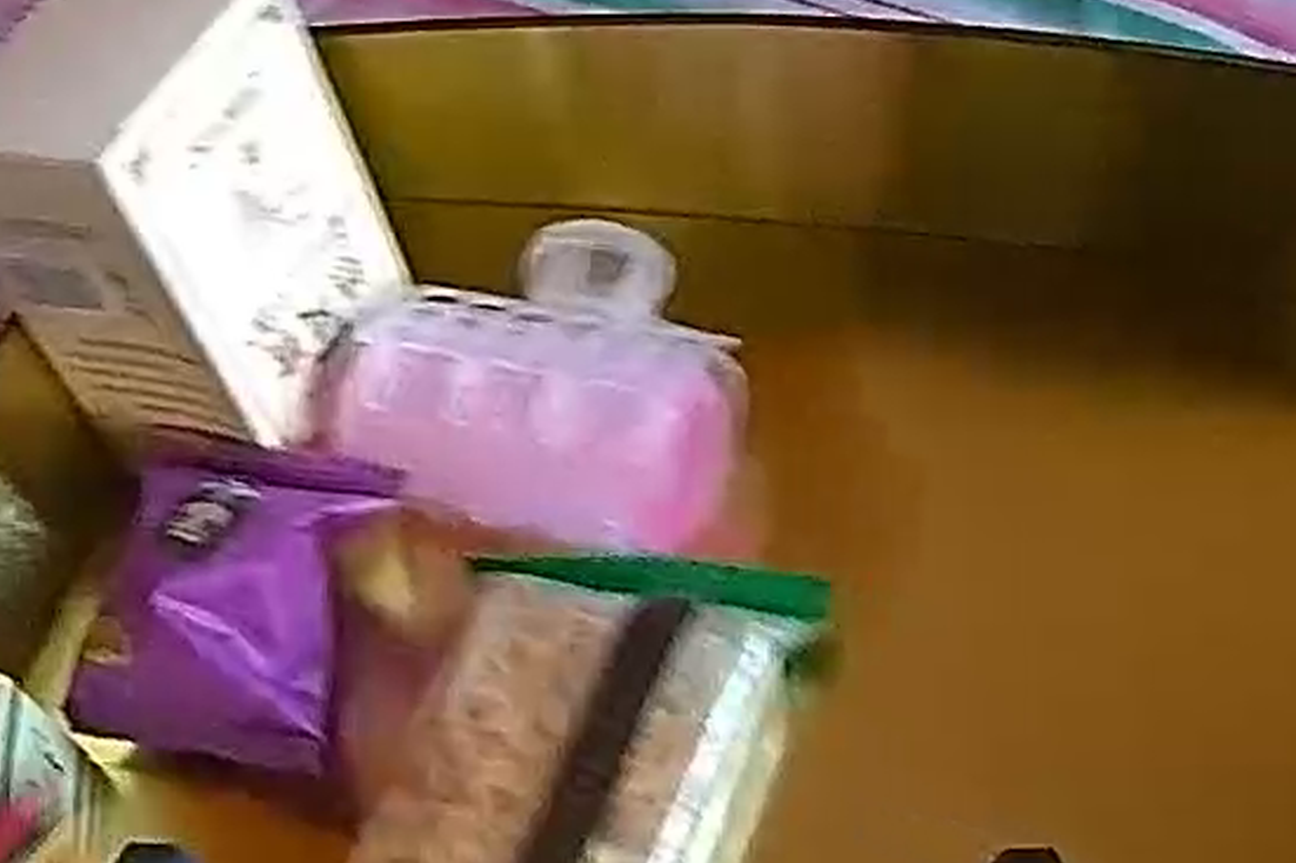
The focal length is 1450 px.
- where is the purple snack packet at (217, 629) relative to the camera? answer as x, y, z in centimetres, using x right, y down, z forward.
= (-6.0, 2.3, 23.3)
